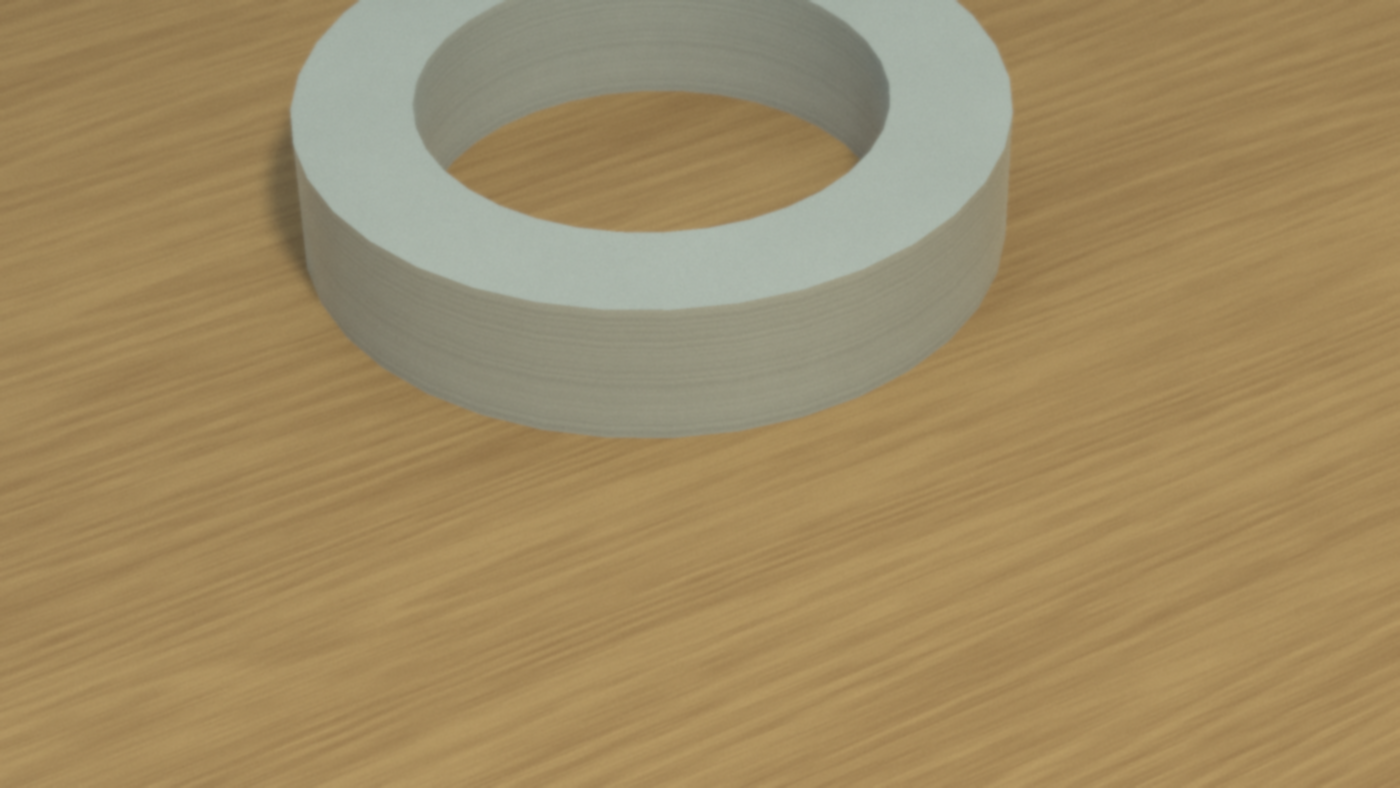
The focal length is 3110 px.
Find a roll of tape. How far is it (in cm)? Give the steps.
Position in the image: (652, 297)
Edge pixels: (302, 219), (1005, 219)
Apparent size = 1005 - 302 = 703 px
True size ≈ 11.0 cm
Distance from the camera = focal length × true size / apparent size = 3110 × 11.0 / 703 = 48.7 cm
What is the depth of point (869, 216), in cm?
46.8
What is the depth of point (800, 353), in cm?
46.1
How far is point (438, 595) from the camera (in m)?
0.438
